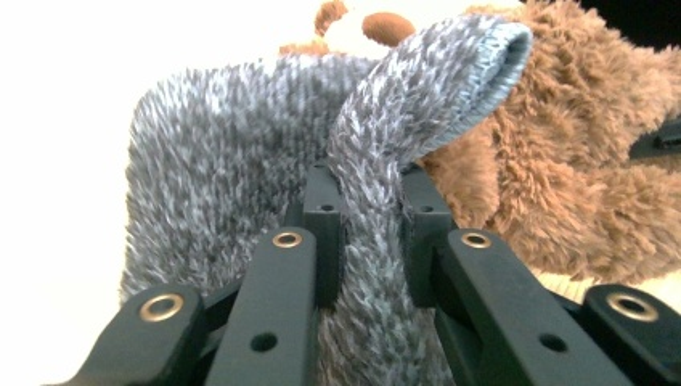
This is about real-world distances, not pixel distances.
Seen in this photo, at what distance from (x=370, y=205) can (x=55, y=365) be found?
165mm

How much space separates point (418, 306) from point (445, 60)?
0.064 metres

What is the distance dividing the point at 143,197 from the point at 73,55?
233 millimetres

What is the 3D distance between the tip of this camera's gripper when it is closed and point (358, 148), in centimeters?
1.7

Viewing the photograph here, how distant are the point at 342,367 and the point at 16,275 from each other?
0.182 metres

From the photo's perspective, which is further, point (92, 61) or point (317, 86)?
point (92, 61)

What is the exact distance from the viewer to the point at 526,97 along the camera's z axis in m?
0.170

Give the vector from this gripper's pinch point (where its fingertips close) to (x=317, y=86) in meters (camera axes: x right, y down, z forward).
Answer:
(-0.012, -0.030, 0.004)

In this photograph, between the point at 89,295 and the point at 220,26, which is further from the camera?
the point at 220,26

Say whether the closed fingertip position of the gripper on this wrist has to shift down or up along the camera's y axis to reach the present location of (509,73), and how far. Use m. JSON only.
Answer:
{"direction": "up", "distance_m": 0.030}

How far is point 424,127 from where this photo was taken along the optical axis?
9.7cm

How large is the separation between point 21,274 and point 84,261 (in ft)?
0.087

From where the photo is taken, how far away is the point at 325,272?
0.083 meters

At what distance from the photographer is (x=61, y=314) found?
0.164m

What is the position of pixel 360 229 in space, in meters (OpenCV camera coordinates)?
(0.005, 0.009, 0.086)

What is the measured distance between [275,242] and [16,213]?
0.197 metres

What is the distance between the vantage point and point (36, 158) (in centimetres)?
20.9

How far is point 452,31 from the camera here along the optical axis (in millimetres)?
96

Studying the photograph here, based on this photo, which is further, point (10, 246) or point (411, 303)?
point (10, 246)

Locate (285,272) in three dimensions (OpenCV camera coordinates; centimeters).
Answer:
(-1.0, 1.5, 6.5)

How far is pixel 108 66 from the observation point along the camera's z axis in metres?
0.264

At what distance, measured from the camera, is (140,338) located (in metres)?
0.053

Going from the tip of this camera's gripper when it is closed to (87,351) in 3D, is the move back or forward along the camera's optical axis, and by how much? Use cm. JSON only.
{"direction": "forward", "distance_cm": 5.0}

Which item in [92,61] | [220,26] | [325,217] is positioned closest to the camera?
[325,217]

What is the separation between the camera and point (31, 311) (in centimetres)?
16.2

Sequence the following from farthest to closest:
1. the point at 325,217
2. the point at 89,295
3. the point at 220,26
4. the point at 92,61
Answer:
1. the point at 220,26
2. the point at 92,61
3. the point at 89,295
4. the point at 325,217

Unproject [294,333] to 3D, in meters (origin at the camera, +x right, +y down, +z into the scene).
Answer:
(-0.007, 0.021, 0.051)
